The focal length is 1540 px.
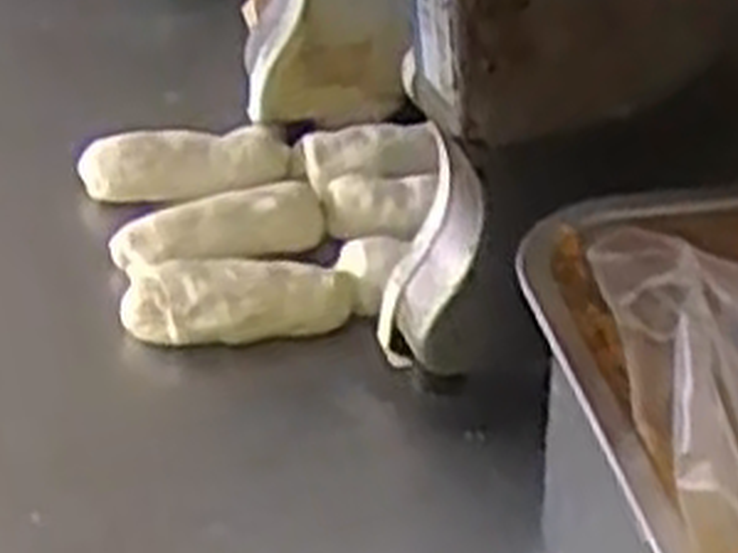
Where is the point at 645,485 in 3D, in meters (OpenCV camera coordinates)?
(0.087, 0.065, 0.485)

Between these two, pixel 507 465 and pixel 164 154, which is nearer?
pixel 507 465

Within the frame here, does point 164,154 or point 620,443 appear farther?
point 164,154

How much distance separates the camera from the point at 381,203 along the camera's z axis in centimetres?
84.5

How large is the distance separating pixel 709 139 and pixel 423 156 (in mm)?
229

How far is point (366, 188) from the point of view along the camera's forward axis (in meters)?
0.850

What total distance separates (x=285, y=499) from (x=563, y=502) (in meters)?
0.179

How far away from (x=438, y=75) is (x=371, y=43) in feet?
0.961

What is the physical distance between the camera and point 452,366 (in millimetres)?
727

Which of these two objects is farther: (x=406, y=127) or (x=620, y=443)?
(x=406, y=127)

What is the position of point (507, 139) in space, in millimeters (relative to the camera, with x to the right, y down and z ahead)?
(56, -56, 627)

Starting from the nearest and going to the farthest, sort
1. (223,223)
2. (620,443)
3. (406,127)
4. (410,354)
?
(620,443)
(410,354)
(223,223)
(406,127)

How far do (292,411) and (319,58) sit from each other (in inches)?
9.28

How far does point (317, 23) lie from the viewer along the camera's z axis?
2.913ft

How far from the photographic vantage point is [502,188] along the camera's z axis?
0.653m

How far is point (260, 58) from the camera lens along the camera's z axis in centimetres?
89.2

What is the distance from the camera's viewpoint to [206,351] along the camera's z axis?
761mm

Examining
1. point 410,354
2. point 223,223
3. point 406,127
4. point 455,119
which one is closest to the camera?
point 455,119

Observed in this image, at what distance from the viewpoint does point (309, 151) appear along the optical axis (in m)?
0.873

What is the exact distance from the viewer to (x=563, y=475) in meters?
0.640

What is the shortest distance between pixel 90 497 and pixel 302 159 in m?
0.224

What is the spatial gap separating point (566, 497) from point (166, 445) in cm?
22.7

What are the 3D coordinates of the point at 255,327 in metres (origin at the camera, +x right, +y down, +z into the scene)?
(-0.056, 0.025, 0.762)
